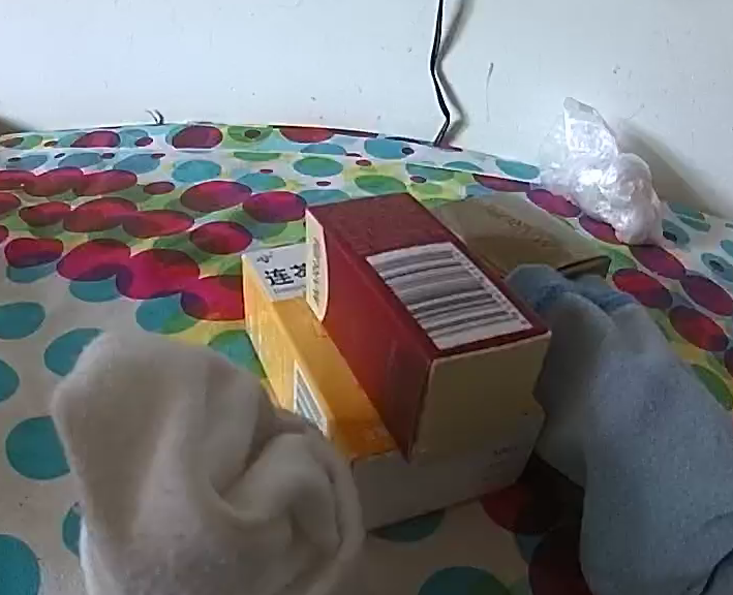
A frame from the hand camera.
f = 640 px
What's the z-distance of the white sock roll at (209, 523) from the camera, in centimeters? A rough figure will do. 7
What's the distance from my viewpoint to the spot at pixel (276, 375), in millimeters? 174
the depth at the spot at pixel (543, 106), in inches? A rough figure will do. 13
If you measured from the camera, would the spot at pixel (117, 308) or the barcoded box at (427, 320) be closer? barcoded box at (427, 320)
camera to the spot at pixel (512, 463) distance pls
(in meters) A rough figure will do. 0.15
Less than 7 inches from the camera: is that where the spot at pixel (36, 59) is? No
